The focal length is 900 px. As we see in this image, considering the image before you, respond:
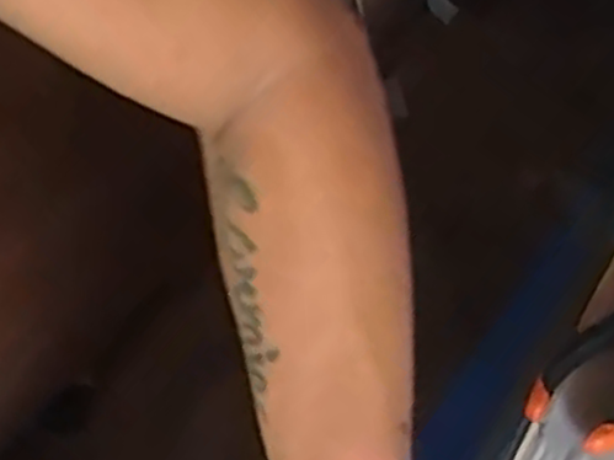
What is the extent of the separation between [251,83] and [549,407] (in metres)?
0.276

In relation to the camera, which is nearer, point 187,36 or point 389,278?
point 187,36

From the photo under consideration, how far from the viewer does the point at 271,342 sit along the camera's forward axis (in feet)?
1.046

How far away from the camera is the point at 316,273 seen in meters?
0.313

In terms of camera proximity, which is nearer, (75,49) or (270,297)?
(75,49)

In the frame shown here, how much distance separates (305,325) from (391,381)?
1.39 inches

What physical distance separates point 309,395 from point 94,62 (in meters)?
0.131

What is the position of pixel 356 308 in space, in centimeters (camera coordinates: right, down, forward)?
(1.7, 2.7, 31.2)

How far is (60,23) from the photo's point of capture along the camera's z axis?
269 millimetres

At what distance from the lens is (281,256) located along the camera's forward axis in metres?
0.316

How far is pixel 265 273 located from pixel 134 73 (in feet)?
0.276

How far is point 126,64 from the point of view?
0.280 meters

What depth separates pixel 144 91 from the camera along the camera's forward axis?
11.64 inches

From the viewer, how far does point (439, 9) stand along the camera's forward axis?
2398 millimetres

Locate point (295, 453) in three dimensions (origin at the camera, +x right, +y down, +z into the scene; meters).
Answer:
(-0.004, 0.076, 0.306)

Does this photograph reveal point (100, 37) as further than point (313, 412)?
No

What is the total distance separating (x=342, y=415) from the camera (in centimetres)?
30.3

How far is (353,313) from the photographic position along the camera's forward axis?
31.1 cm

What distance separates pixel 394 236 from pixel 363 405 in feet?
0.197

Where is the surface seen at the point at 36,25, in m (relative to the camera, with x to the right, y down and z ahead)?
(-0.082, -0.062, 0.271)
